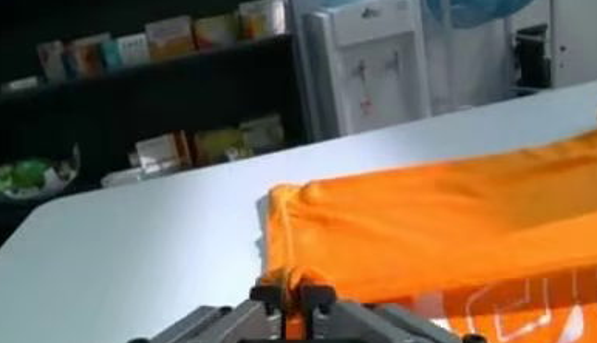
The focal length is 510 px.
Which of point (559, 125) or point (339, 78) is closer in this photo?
point (559, 125)

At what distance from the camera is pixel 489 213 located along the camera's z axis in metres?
0.390

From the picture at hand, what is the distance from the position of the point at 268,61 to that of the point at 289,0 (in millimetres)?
226

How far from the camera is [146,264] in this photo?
0.412m

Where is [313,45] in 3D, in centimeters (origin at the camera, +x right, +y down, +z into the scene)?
(4.4, -40.0, 162.3)

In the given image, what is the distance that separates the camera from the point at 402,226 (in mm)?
392

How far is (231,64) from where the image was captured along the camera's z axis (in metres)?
1.804

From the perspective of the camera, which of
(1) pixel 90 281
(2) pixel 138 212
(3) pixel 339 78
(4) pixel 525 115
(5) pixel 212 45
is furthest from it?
(5) pixel 212 45

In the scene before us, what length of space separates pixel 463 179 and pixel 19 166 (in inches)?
63.44

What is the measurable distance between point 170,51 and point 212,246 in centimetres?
139.8

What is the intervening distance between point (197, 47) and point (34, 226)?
127.8 centimetres

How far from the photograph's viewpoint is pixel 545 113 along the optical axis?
573 mm

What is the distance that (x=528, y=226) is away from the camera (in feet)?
1.195

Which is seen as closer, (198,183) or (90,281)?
(90,281)

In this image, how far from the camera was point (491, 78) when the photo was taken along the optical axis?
2007mm

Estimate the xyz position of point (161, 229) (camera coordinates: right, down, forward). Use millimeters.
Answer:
(-129, 54, 469)

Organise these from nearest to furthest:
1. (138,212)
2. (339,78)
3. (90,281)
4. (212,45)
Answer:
1. (90,281)
2. (138,212)
3. (339,78)
4. (212,45)

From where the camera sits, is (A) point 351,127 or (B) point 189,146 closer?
(A) point 351,127

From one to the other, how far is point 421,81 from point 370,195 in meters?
1.228

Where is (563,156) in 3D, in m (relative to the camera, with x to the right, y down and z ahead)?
(0.224, -0.012, 0.443)

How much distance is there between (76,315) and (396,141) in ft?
1.228

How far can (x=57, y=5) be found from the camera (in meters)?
1.676

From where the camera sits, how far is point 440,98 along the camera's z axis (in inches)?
77.35
